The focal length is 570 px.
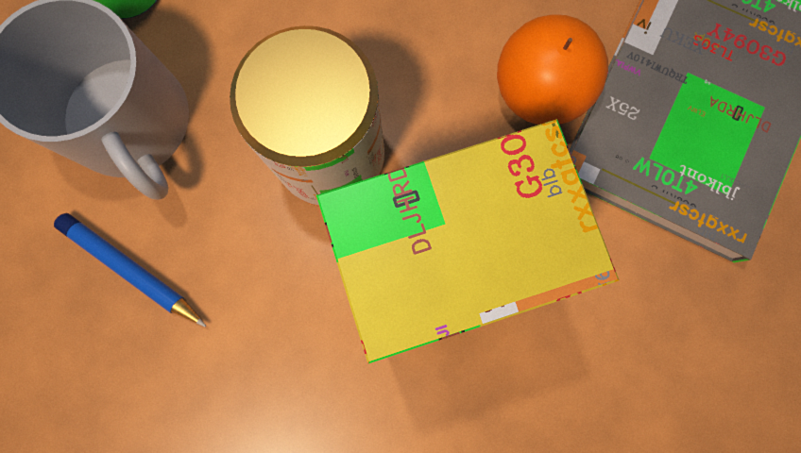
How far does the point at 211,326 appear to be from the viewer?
36.8 cm

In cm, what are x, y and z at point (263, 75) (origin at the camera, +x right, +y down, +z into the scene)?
(-6.8, -7.5, 27.9)

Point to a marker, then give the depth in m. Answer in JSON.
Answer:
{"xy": [125, 267], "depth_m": 0.362}

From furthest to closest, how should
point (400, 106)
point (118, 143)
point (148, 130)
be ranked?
point (400, 106), point (148, 130), point (118, 143)

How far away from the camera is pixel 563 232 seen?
0.217 meters

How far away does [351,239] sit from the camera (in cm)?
21.6

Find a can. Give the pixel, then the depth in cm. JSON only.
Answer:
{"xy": [310, 109], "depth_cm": 27.6}

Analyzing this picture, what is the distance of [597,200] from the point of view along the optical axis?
15.00 inches

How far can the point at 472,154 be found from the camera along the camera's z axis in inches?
8.73

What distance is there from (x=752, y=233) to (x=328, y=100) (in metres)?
0.278

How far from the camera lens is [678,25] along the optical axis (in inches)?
14.96

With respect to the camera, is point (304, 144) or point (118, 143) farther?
point (118, 143)

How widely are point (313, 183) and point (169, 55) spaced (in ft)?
0.572

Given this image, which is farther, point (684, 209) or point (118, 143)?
point (684, 209)

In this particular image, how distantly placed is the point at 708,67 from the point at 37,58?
0.429 meters

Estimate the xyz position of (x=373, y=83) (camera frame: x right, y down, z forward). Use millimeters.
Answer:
(-13, -71, 281)

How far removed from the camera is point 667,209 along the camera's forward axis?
36.0cm

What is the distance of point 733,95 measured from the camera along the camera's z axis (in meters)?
0.372

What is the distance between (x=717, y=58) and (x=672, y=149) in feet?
0.235
